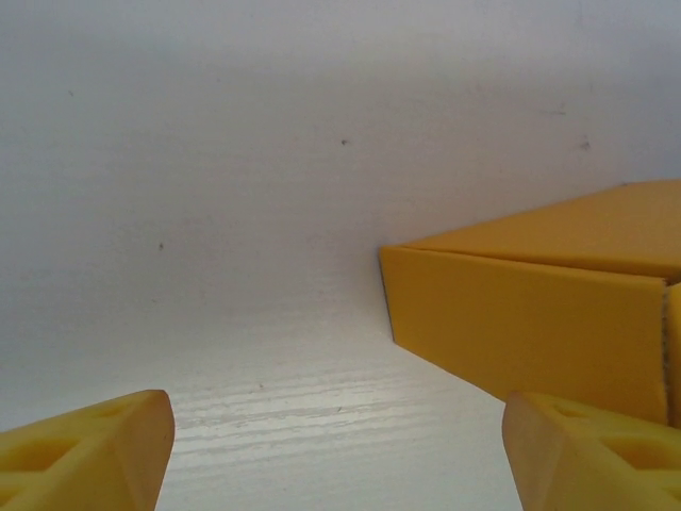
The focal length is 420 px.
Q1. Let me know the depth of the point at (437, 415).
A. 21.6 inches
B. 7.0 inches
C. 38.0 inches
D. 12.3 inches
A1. B

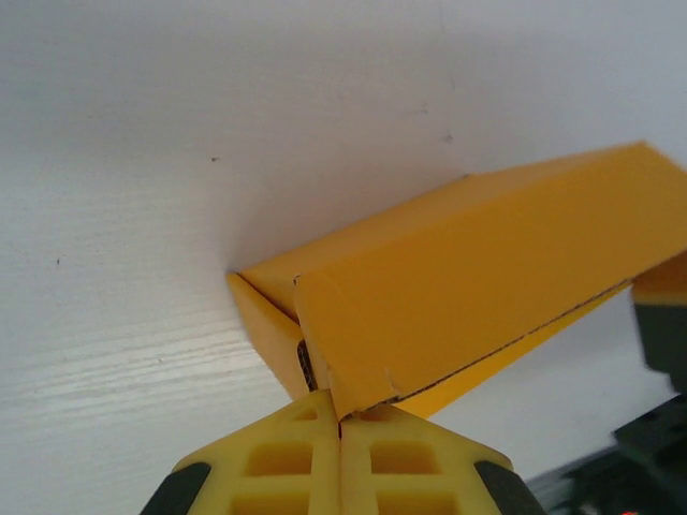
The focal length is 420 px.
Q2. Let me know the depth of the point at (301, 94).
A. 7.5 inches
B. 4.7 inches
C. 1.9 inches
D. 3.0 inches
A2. A

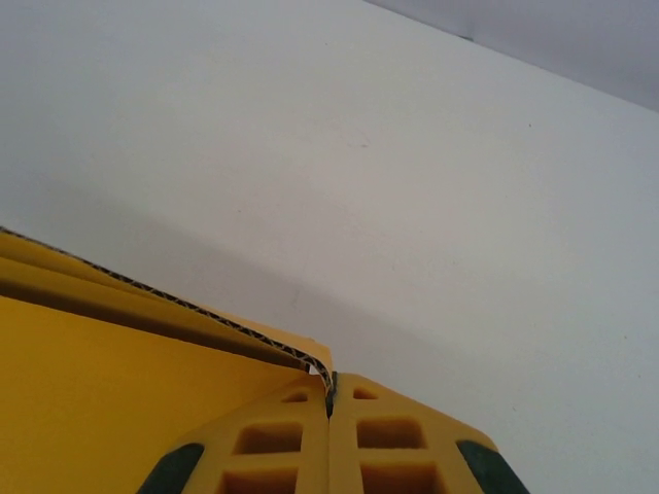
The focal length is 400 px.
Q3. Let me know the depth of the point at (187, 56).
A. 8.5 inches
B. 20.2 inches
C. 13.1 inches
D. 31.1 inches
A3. C

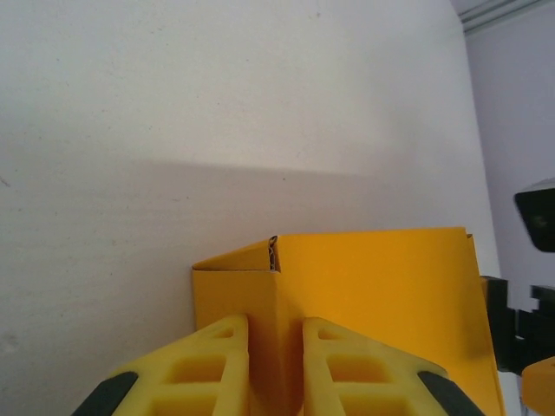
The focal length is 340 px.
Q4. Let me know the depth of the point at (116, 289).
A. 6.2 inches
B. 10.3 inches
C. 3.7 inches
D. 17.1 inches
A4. C

